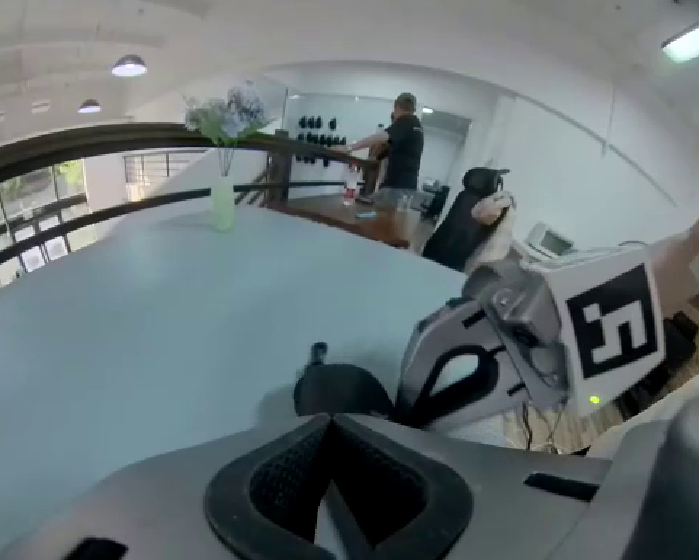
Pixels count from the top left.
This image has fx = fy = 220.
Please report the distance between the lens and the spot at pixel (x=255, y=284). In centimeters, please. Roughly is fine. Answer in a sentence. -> The spot at pixel (x=255, y=284) appears at a camera distance of 31 centimeters.
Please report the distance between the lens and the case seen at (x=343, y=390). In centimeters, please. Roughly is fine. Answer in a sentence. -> The case seen at (x=343, y=390) appears at a camera distance of 14 centimeters.
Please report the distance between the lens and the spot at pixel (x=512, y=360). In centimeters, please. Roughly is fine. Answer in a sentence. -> The spot at pixel (x=512, y=360) appears at a camera distance of 13 centimeters.
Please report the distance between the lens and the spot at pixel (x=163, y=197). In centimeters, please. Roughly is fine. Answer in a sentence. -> The spot at pixel (x=163, y=197) appears at a camera distance of 55 centimeters.
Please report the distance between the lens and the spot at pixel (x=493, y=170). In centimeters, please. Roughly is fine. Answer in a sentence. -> The spot at pixel (x=493, y=170) appears at a camera distance of 101 centimeters.
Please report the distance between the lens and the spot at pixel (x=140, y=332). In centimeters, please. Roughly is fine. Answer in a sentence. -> The spot at pixel (x=140, y=332) appears at a camera distance of 18 centimeters.
